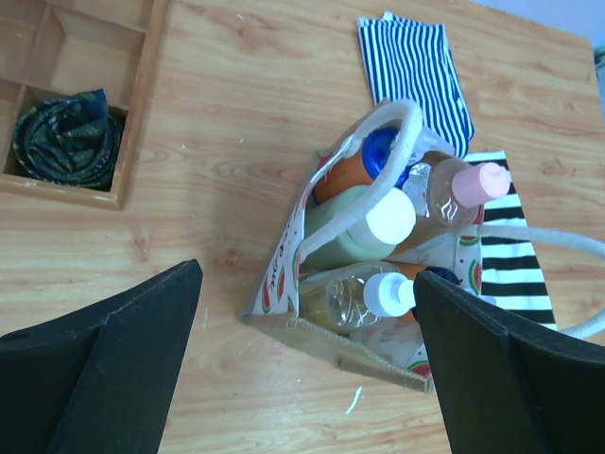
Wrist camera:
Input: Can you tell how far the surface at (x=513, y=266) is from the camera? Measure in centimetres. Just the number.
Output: 52.4
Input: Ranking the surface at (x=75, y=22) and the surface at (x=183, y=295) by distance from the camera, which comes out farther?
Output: surface at (x=75, y=22)
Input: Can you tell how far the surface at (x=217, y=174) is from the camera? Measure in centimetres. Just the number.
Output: 41.0
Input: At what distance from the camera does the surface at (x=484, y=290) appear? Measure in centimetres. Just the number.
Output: 49.8
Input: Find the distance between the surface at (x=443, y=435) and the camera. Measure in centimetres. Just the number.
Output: 45.8
